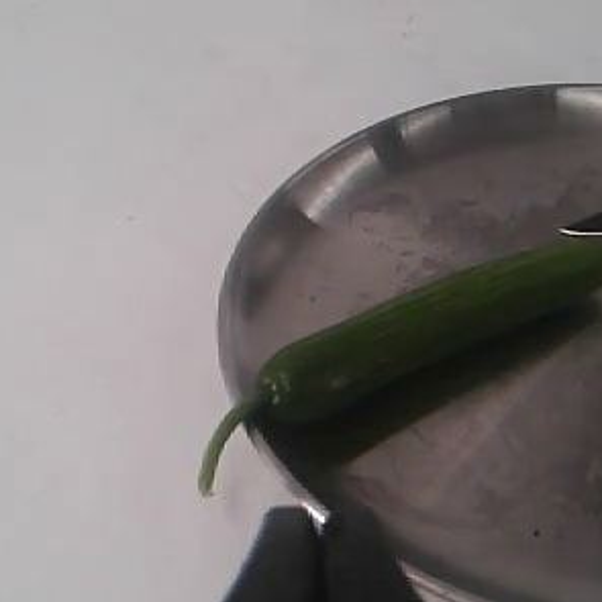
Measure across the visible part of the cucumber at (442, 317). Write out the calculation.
Actual size ≈ 14.3 cm
Edges: (210, 439), (590, 240)
Size in the image = √((590 - 210)² + (439 - 240)²) = 429 px
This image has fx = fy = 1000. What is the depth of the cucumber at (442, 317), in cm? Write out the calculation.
Distance from the camera = focal length · actual size / size in the image = 1000 · 14.3 / 429 = 33.3 cm
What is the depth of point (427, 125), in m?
0.413
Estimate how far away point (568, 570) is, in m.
0.259
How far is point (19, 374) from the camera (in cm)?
33.8
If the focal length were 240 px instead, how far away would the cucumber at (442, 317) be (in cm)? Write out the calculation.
Distance from the camera = focal length · actual size / size in the image = 240 · 14.3 / 429 = 8.0 cm
